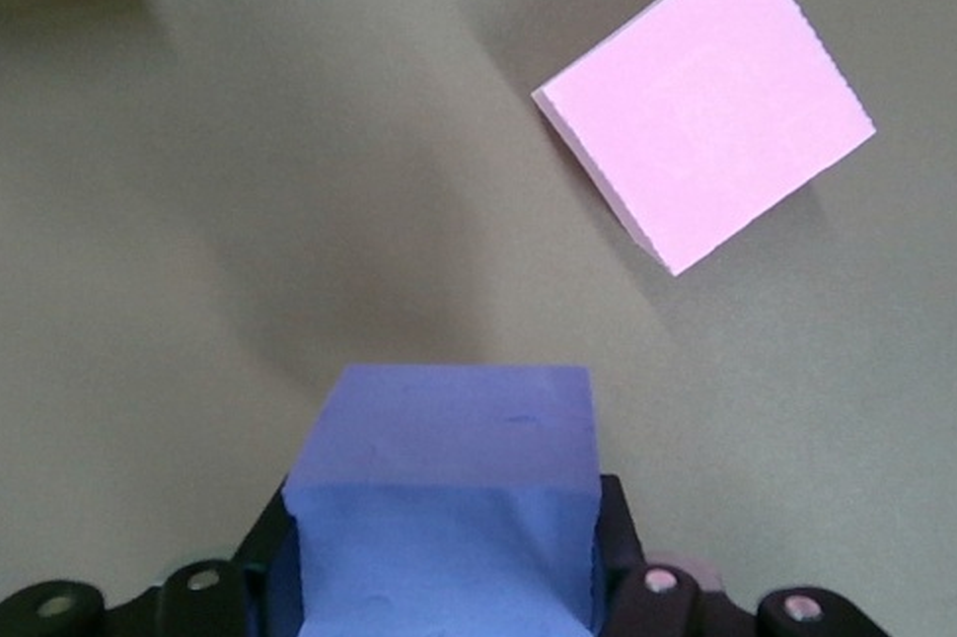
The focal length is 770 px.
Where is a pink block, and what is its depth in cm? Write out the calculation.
Location: (711, 105)
Endpoints: (641, 15), (776, 202)
Size in the image = sqrt((776 - 641)^2 + (202 - 15)^2) = 231 px
Real size: about 5.9 cm
Depth = focal length * real size / size in the image = 770 * 5.9 / 231 = 19.7 cm
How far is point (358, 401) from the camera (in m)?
0.165
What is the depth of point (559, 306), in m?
0.261
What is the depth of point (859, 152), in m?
0.252
